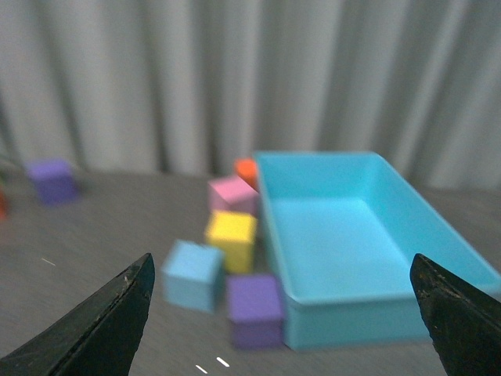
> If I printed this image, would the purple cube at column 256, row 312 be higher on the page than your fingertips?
No.
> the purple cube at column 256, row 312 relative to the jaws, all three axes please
3 millimetres to the left, 208 millimetres down, 146 millimetres forward.
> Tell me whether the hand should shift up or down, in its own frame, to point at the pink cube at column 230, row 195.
Down.
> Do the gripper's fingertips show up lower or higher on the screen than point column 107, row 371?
Higher.
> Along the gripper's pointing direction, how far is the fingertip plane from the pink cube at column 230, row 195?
339 millimetres.
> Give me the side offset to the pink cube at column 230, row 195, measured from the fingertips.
41 millimetres to the left.
